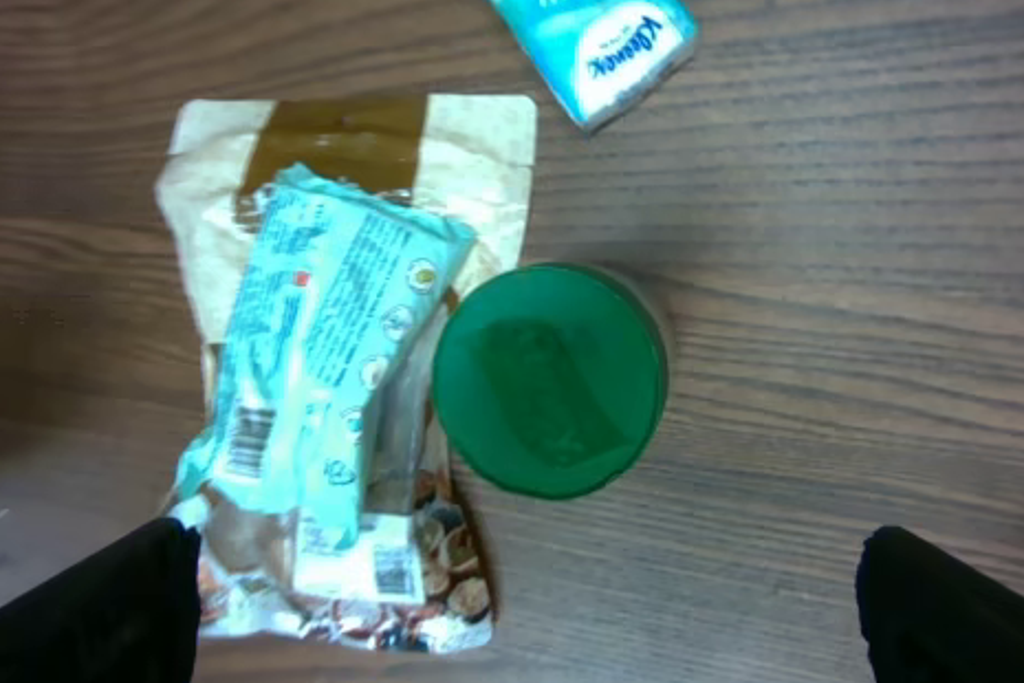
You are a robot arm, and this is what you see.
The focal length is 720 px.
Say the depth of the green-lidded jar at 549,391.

Maybe 19.8 centimeters.

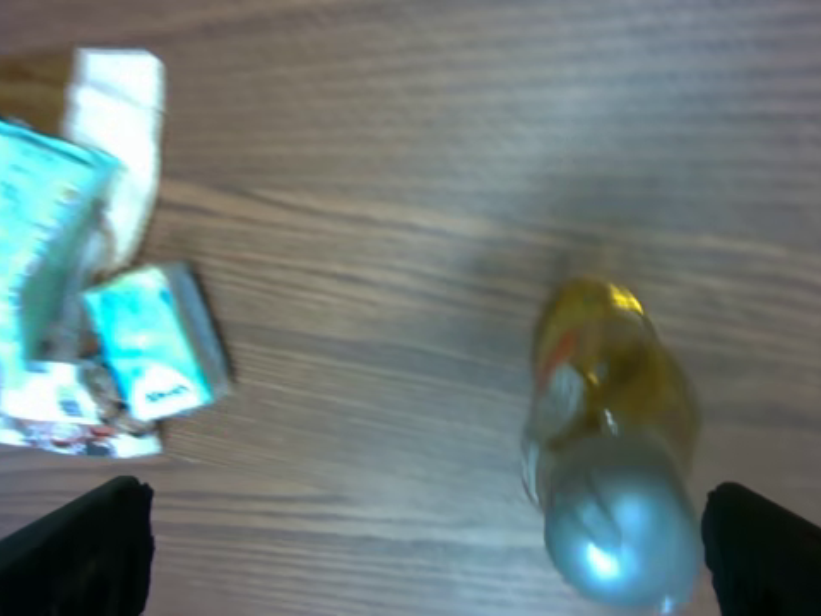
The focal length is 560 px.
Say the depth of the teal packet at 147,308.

Maybe 28.0 centimeters.

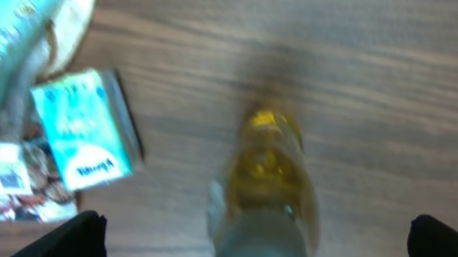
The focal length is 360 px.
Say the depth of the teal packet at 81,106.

Maybe 23.9 centimeters.

